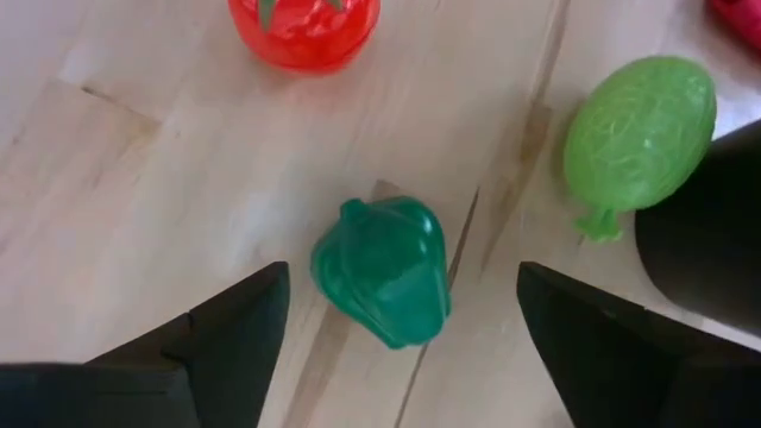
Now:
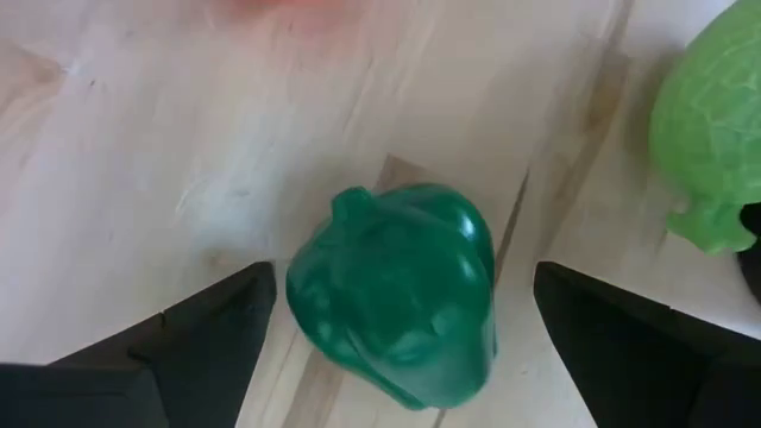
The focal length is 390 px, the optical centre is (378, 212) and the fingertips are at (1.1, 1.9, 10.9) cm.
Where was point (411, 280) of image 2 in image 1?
[389, 253]
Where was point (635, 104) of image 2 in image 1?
[556, 142]
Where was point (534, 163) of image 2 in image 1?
[483, 183]
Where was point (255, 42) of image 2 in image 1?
[287, 102]
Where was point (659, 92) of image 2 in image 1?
[568, 134]
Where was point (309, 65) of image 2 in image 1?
[323, 117]
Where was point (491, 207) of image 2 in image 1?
[451, 215]
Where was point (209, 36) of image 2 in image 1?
[257, 99]
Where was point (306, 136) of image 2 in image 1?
[321, 165]
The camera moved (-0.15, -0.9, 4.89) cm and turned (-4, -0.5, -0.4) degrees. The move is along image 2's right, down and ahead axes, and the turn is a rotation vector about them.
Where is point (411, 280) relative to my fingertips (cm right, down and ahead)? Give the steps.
Match in image 1: (389, 253)
Lens distortion: small
Without the rotation = (389, 253) rotated by (4, 0.5, 0.4) degrees = (392, 226)
Shift in y = 226 - 280 = -54 px
Pixels from centre = 226 - 212 = 14 px
Depth = (focal length * move down - pixels from centre * move ahead) / shift = (390 * (-0.9) - 14 * 4.89) / (-54) = (-351 - 68.46) / (-54) = -419.46 / (-54) = 7.8 cm
Right of the camera = (x - centre x) * depth / focal length = (411 - 378) * 7.8 / 390 = 0.7 cm
Down from the camera = (y - centre y) * depth / focal length = (280 - 212) * 7.8 / 390 = 1.4 cm
From the fingertips = (right, down, depth) - fingertips = (0.7, 1.4, 7.8) - (1.1, 1.9, 10.9) = (-0.4, -0.5, -3.1) cm
Between the fingers? maybe
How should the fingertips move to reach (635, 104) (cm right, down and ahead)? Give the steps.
Match in image 1: (556, 142)
Lens distortion: small
Without the rotation = (556, 142) rotated by (4, 0.5, 0.4) degrees = (563, 114)
Shift in x = 563 - 635 = -72 px
Pixels from centre = 563 - 378 = 185 px
Depth = (focal length * move right - pixels from centre * move ahead) / shift = (390 * (-0.15) - 185 * 4.89) / (-72) = (-58.5 - 904.65) / (-72) = -963.15 / (-72) = 13.4 cm
Right of the camera ~ 9.0 cm
Down from the camera ~ -3.8 cm
From the fingertips = (right, down, depth) - fingertips = (9.0, -3.8, 13.4) - (1.1, 1.9, 10.9) = (7.9, -5.7, 2.5) cm
Between the fingers? no
